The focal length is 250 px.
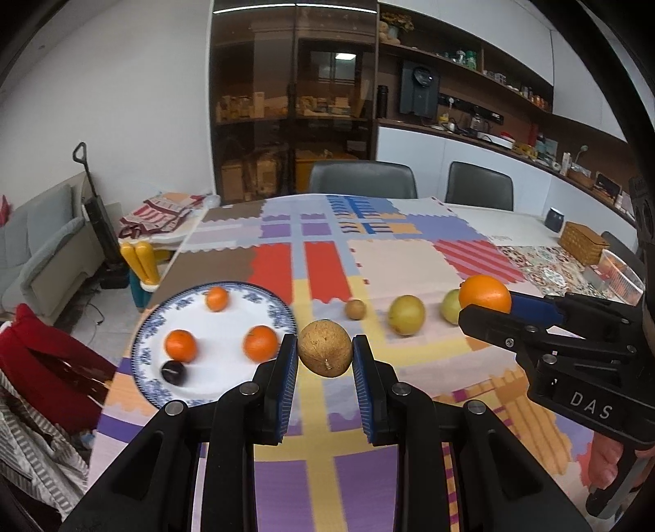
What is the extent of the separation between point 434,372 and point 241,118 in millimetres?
1351

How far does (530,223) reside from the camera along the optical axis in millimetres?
746

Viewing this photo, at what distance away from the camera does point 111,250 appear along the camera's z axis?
137.1 centimetres

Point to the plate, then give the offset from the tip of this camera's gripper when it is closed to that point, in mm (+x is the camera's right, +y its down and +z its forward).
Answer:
(283, 315), offset (-53, 12, 185)

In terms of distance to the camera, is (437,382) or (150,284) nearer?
(437,382)

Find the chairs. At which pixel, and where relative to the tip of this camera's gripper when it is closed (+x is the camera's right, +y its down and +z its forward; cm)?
(362,180), offset (11.9, -34.9, 62.6)

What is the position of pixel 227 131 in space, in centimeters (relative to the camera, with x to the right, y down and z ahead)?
(-51.2, -77.2, 109.3)

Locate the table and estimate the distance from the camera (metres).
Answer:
(409,266), 0.441 metres

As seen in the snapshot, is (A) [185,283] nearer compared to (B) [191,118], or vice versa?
(A) [185,283]

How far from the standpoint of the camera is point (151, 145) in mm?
1198

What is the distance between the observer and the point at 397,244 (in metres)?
0.503

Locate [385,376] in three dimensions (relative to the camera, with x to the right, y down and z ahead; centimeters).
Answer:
(2.4, 3.8, 9.1)

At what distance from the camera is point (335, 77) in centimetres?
103.8

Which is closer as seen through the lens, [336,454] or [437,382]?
[336,454]

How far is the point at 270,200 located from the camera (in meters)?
0.701

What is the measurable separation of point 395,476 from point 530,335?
0.569 ft

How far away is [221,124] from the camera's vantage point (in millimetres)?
1036

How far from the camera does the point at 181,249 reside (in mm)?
467

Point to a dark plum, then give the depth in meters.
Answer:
(172,372), 0.217 meters

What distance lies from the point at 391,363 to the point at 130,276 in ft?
4.835

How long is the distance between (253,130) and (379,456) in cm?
141.4
